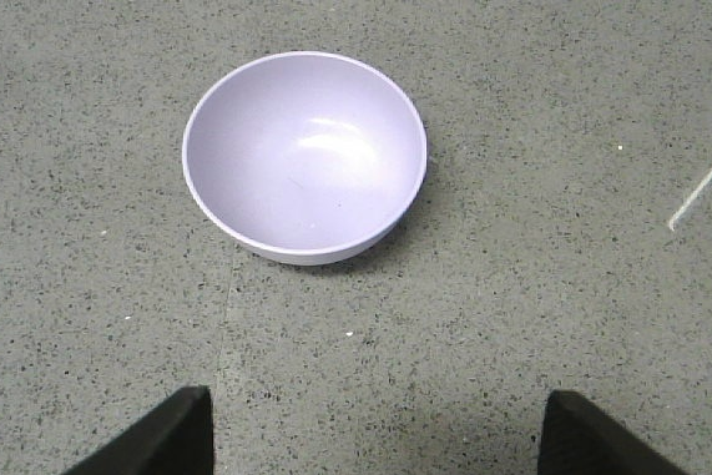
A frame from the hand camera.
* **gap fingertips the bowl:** 30.0 cm
